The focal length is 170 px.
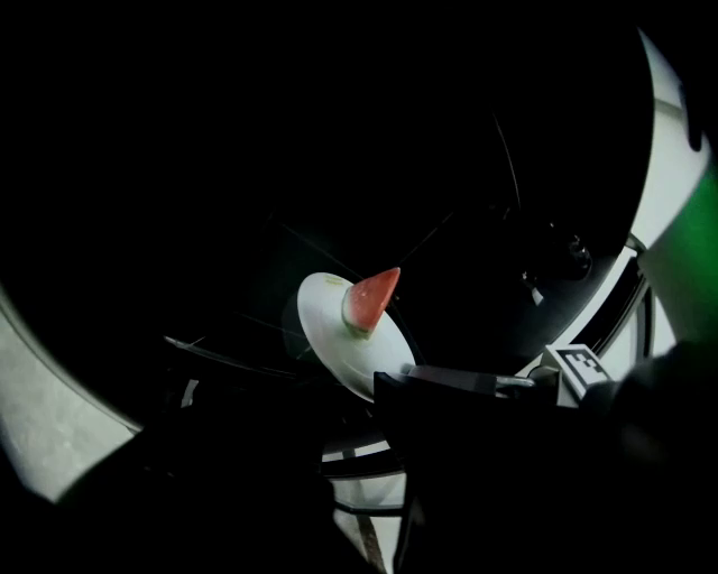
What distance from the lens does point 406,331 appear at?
1.032 ft

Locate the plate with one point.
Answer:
[338, 338]

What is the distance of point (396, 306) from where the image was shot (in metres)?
0.357
